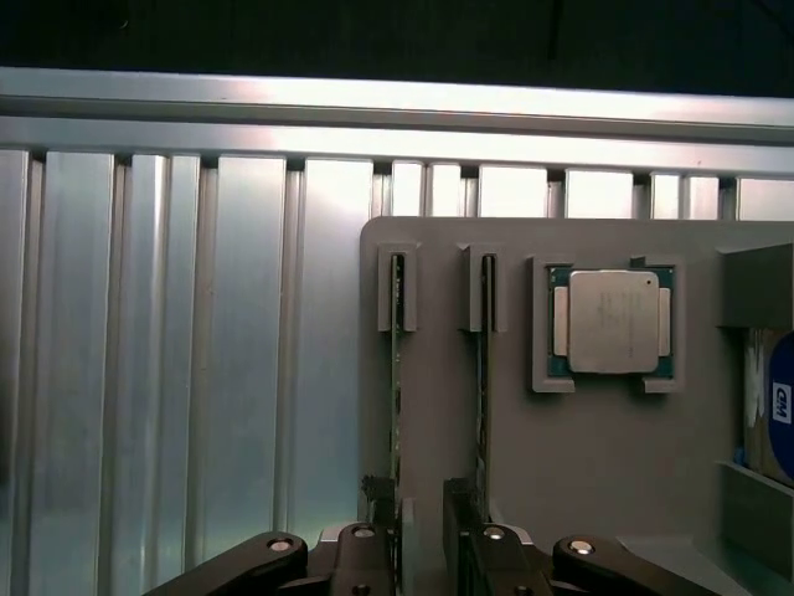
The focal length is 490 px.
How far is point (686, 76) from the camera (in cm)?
109.5
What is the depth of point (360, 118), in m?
0.226
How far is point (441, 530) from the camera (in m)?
0.211
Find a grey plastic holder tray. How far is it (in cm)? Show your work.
Pixel: (611, 458)
Endpoints: (361, 401), (741, 405)
Size in pixels = √((741 − 361)² + (405 − 401)²) = 380 px
Real size ≈ 16.9 cm
Depth = focal length × real size ÷ size in pixels = 490 × 16.9 ÷ 380 = 21.8 cm
